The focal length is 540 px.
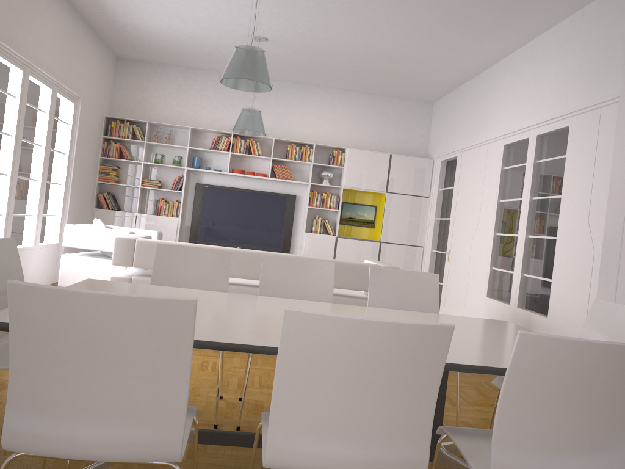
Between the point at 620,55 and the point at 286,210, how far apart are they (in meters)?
5.52

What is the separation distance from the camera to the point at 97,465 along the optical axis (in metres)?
2.12

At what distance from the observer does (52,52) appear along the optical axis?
6217mm

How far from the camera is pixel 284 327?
1.45 m

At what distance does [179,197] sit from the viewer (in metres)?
8.89

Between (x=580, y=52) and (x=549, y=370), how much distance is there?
4511mm

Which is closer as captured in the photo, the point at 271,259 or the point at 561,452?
the point at 561,452

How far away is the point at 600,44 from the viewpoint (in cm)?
480

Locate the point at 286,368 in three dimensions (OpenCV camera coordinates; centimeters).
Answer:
(-7, 40, 149)

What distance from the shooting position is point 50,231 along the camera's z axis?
6.93 metres

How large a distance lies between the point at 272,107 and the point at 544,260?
532 centimetres

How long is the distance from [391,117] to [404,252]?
2345mm

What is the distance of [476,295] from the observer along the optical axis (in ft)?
22.2

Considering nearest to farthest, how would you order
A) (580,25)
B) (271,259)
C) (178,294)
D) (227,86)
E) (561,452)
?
(561,452) < (178,294) < (271,259) < (227,86) < (580,25)

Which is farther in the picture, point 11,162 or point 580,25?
point 11,162

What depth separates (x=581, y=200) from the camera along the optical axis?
15.8ft

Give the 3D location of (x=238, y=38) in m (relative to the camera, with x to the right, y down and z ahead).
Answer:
(-0.98, -2.45, 7.18)

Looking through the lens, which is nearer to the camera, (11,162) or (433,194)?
(11,162)

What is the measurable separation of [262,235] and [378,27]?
13.1 feet

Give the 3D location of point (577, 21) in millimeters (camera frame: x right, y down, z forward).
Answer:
(2555, -1944, 5225)

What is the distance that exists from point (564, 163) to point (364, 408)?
4.52 m

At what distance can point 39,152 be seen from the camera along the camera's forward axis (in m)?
6.29

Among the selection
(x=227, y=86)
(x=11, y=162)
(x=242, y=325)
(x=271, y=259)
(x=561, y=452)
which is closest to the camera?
(x=561, y=452)
